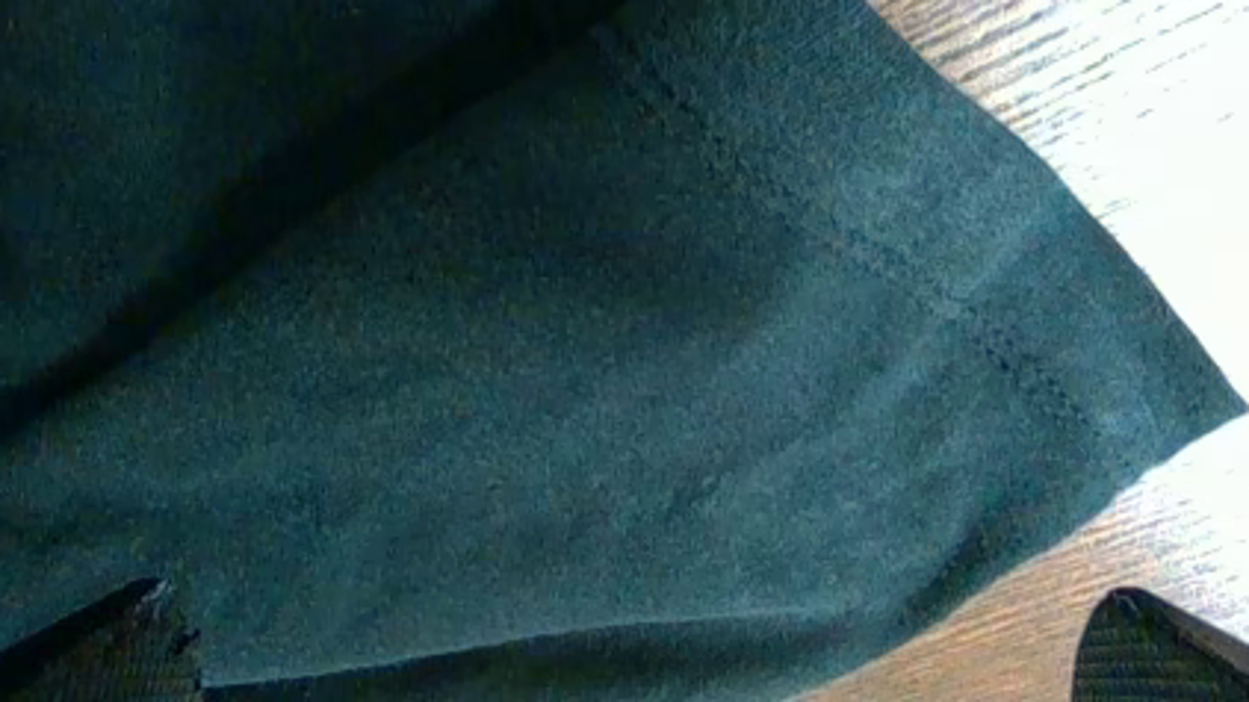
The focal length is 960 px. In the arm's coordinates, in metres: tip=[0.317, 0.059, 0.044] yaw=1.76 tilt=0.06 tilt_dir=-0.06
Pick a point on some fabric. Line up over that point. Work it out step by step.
Fabric: at (379, 249)
Where the gripper would land: (641, 369)
Offset right in the picture ≈ -0.036 m
Offset up in the picture ≈ 0.018 m
Picture right, in the arm's axes = (cos(yaw), sin(yaw)) = (cos(1.76), sin(1.76)) = (-0.188, 0.982)
Picture up, in the arm's axes = (-sin(yaw), cos(yaw)) = (-0.982, -0.188)
Move = offset right × picture right + offset up × picture up = -0.036 × (-0.188, 0.982) + 0.018 × (-0.982, -0.188) = (-0.011, -0.039) m
New position = tip + move = (0.317, 0.059) + (-0.011, -0.039) = (0.306, 0.020) m
Distance to move = √((-0.011)² + (-0.039)²) = 0.041 m
Lined up to begin with (within 0.02 m)? 0.041 ≥ 0.02, so no
